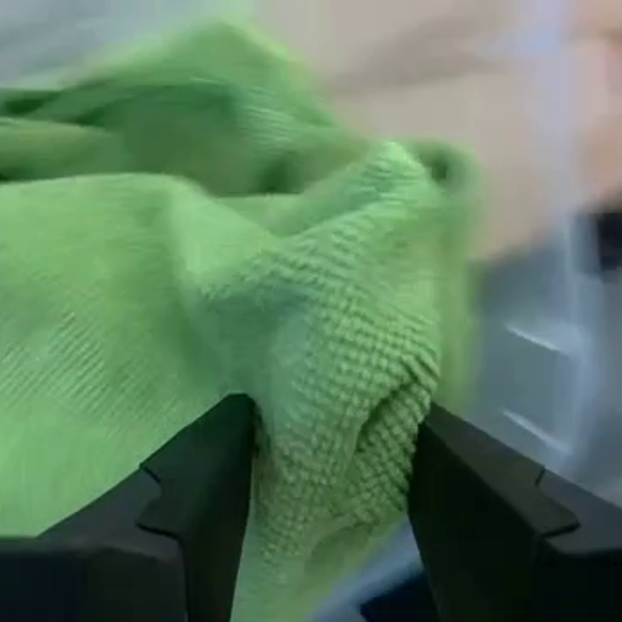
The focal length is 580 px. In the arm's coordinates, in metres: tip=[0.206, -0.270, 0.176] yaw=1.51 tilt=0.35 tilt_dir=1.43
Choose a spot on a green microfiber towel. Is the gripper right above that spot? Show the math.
Green microfiber towel: pixel (13, 278)
Where the gripper would land: (332, 425)
Error right in the picture ≈ -0.059 m
Error up in the picture ≈ 0.013 m
Picture right, in the arm's axes = (cos(yaw), sin(yaw)) = (cos(1.51), sin(1.51)) = (0.061, 0.998)
Picture up, in the arm's axes = (-sin(yaw), cos(yaw)) = (-0.998, 0.061)
Move = error right × picture right + error up × picture up = -0.059 × (0.061, 0.998) + 0.013 × (-0.998, 0.061) = (-0.017, -0.058) m
Target = tip + move = (0.206, -0.270) + (-0.017, -0.058) = (0.189, -0.328) m
Distance to move = √((-0.017)² + (-0.058)²) = 0.060 m
Lined up (within 0.02 m)? 0.060 ≥ 0.02, so no
